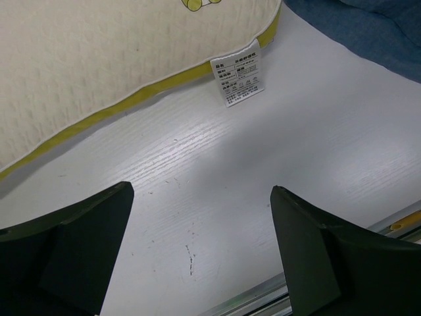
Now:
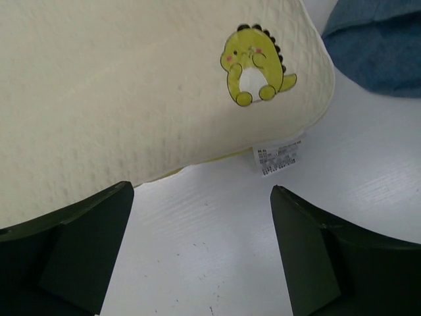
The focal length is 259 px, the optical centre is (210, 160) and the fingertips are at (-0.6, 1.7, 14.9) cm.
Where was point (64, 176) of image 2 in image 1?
[28, 96]
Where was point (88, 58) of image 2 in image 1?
out of view
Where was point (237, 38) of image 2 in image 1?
out of view
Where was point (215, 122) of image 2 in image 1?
[170, 31]
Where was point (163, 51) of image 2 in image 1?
out of view
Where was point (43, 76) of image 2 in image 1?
out of view
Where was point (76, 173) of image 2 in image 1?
[40, 93]
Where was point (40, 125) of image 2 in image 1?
[2, 47]
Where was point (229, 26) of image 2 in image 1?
out of view
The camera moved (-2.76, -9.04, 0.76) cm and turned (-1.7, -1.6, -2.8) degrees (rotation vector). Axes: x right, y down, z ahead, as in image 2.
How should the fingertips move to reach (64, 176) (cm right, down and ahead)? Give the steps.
Match in image 1: (28, 96)
Lens distortion: small
Without the rotation = (28, 96) rotated by (1.7, 1.6, 2.8) degrees = (41, 80)
Parallax in y = 80 - 176 = -96 px
Pixels from centre = 80 - 160 = -80 px
Depth = (focal length * move down - pixels from centre * move ahead) / parallax = (259 * (-9.04) - (-80) * 0.76) / (-96) = (-2341.36 - (-60.8)) / (-96) = -2280.56 / (-96) = 23.8 cm
Right of the camera = (x - centre x) * depth / focal length = (64 - 210) * 23.8 / 259 = -13.4 cm
Down from the camera = (y - centre y) * depth / focal length = (176 - 160) * 23.8 / 259 = 1.5 cm
From the fingertips = (right, down, depth) - fingertips = (-13.4, 1.5, 23.8) - (-0.6, 1.7, 14.9) = (-12.8, -0.2, 8.9) cm
Is that point where the fingertips would close? no
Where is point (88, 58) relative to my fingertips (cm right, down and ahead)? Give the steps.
Match in image 1: out of view, so can't triangulate
Estimated depth ~ 22.2 cm
Right of the camera ~ -10.6 cm
Down from the camera ~ -8.9 cm
From the fingertips = (right, down, depth) - fingertips = (-10.6, -8.9, 22.2) - (-0.6, 1.7, 14.9) = (-10.0, -10.6, 7.3) cm
Is that point where the fingertips would close? no
